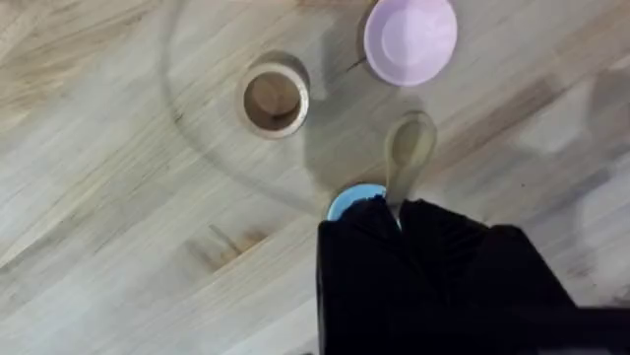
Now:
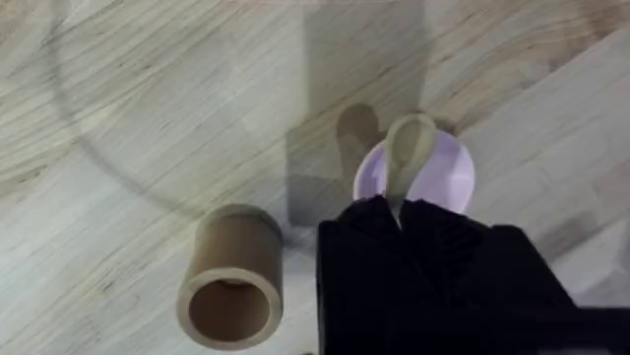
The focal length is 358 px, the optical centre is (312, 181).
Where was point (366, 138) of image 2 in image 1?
[374, 0]
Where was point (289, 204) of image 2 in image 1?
[315, 54]
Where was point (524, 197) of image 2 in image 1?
[498, 58]
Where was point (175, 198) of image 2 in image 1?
[233, 45]
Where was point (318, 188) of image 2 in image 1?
[337, 41]
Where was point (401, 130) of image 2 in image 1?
moved
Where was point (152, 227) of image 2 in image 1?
[214, 68]
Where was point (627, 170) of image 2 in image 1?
[582, 37]
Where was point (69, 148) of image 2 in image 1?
[163, 0]
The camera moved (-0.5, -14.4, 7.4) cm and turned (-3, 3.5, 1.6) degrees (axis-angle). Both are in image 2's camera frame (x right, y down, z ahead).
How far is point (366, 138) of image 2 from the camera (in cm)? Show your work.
Match in image 1: (374, 0)
Lens distortion: small
Corrected for the turn = (374, 0) rotated by (3, -3.5, -1.6) degrees = (348, -24)
Shift in y = -24 - 138 = -162 px
Pixels from centre = -24 - 181 = -205 px
Depth = (focal length · move down - pixels from centre · move ahead) / shift = (358 · (-14.4) - (-205) · 7.4) / (-162) = (-5155.2 - (-1517)) / (-162) = -3638.2 / (-162) = 22.5 cm
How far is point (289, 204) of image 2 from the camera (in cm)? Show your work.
Match in image 1: (315, 54)
Lens distortion: small
Corrected for the turn = (315, 54) rotated by (3, -3.5, -1.6) degrees = (289, 33)
Shift in y = 33 - 204 = -171 px
Pixels from centre = 33 - 181 = -148 px
Depth = (focal length · move down - pixels from centre · move ahead) / shift = (358 · (-14.4) - (-148) · 7.4) / (-171) = (-5155.2 - (-1095.2)) / (-171) = -4060 / (-171) = 23.7 cm
